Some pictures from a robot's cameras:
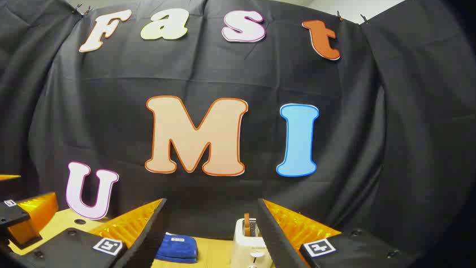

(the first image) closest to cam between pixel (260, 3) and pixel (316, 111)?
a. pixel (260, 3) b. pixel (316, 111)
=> b.
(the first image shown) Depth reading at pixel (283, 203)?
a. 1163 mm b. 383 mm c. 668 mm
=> c.
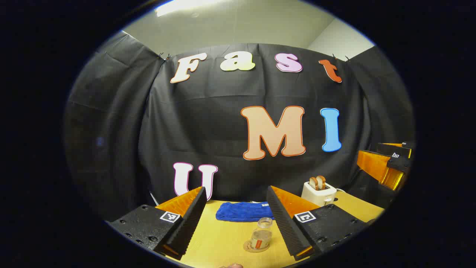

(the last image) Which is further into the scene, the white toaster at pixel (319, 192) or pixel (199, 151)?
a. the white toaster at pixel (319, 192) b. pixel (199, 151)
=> b.
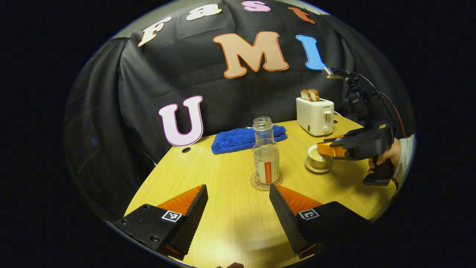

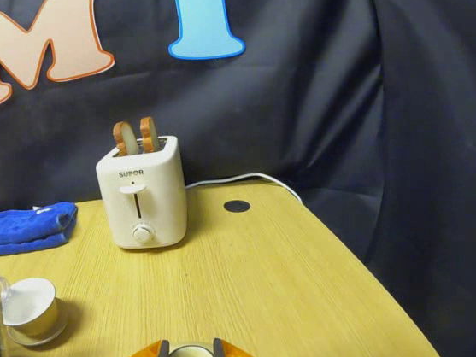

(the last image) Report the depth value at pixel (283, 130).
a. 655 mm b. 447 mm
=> a.
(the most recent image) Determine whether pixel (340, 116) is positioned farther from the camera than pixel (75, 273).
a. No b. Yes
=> b.
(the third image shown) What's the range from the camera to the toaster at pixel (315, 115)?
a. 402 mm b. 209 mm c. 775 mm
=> a.
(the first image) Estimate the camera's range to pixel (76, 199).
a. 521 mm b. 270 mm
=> a.
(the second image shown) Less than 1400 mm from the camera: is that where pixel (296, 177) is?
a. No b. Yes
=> b.
